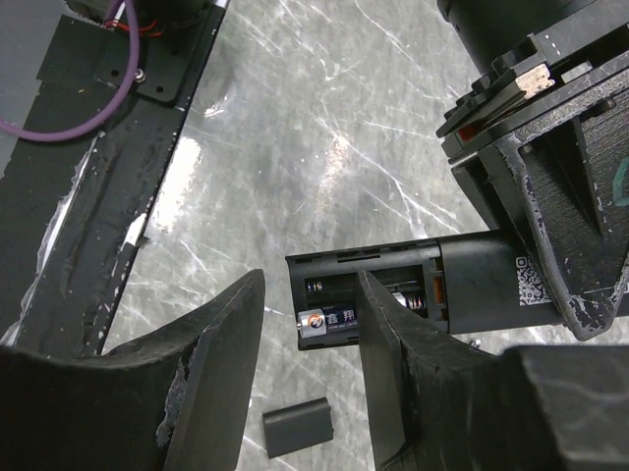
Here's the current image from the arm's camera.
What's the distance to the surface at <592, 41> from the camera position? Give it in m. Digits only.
0.110
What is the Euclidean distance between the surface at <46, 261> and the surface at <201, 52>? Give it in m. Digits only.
0.237
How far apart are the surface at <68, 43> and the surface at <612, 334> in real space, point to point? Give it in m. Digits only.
0.647
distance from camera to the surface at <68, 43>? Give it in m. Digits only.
0.343
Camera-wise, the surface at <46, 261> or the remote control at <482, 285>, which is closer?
remote control at <482, 285>
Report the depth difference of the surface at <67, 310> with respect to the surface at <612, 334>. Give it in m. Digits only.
-0.126
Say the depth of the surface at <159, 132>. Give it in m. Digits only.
0.356
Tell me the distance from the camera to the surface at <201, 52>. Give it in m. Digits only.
0.374
